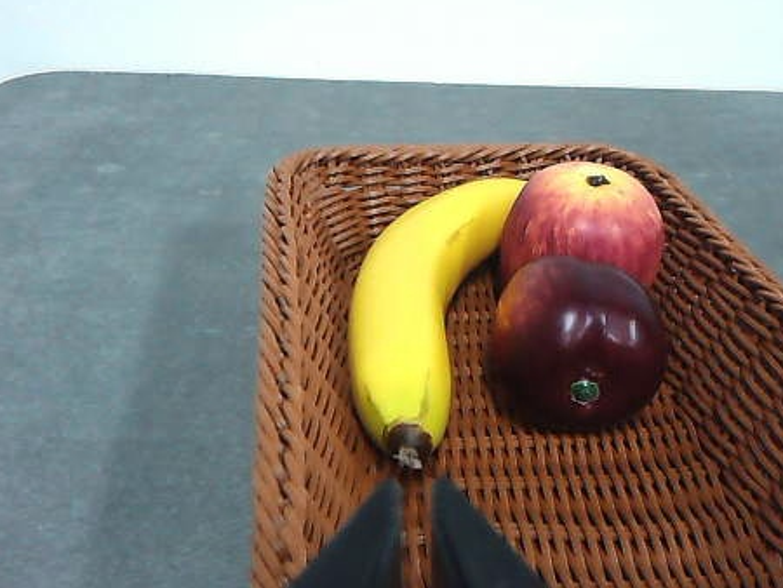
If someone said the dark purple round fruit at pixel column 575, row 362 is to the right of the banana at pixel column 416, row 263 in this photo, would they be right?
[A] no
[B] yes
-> [B] yes
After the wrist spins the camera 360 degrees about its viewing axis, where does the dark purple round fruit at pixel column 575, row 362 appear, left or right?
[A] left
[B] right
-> [B] right
